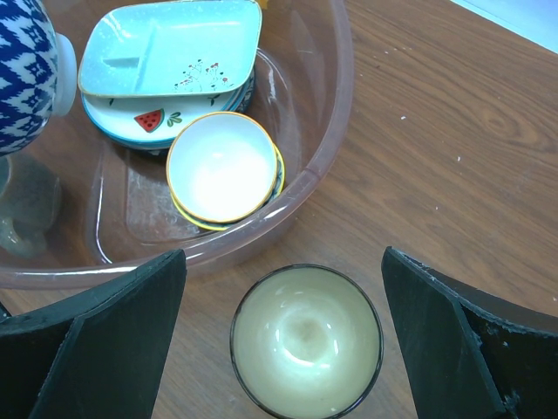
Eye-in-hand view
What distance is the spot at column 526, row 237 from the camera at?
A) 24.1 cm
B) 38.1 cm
B
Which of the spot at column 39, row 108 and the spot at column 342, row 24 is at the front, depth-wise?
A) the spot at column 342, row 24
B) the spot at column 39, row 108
B
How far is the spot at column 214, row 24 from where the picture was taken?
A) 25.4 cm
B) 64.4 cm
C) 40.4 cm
C
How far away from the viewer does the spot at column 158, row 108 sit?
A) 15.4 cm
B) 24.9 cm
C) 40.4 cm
C
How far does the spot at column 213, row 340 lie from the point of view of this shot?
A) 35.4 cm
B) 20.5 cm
A
